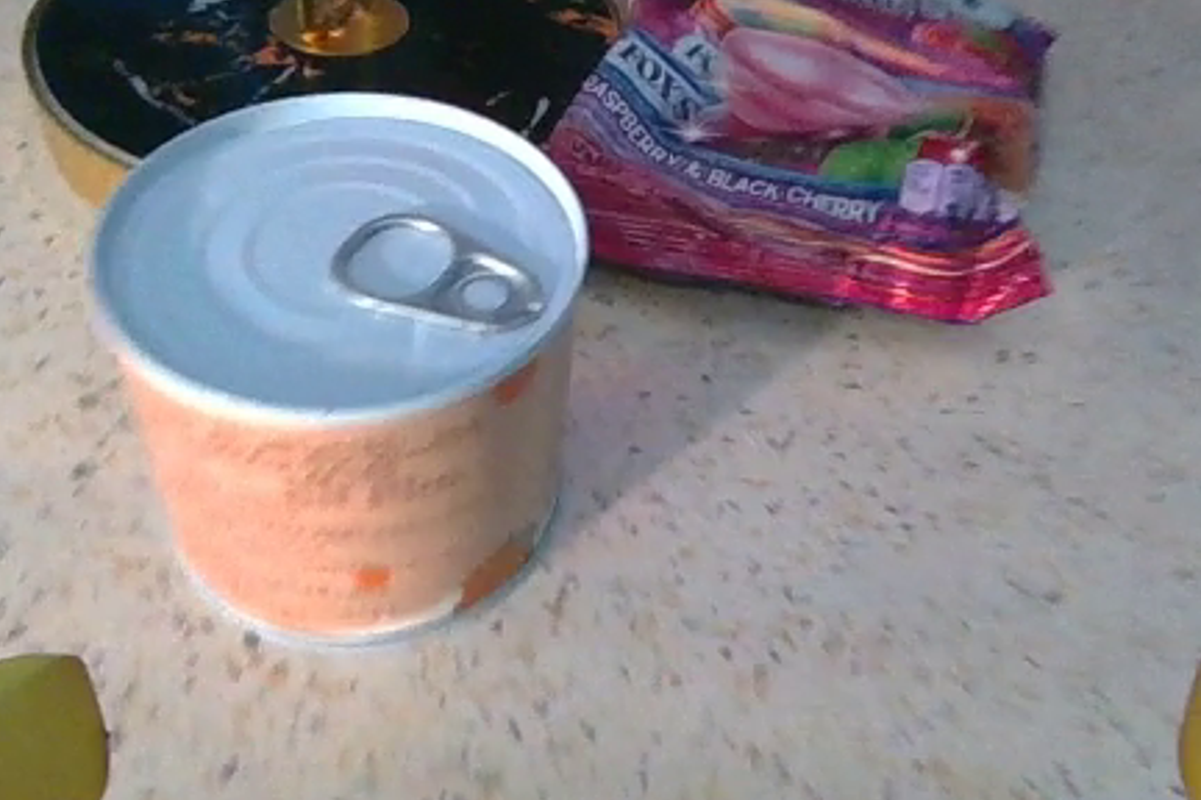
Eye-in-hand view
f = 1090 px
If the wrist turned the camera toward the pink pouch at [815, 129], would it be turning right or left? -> right
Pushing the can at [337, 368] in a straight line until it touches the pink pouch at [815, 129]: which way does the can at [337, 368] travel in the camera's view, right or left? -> right
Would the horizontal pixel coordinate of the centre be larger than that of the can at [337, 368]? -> yes
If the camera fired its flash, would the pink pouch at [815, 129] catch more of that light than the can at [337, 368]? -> no
